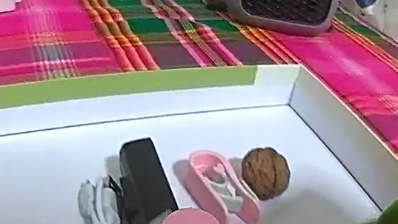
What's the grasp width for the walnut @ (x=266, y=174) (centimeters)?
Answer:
Somewhere near 2.9 centimeters.
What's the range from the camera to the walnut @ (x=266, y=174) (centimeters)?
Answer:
The camera is 24.2 centimeters from the walnut @ (x=266, y=174).
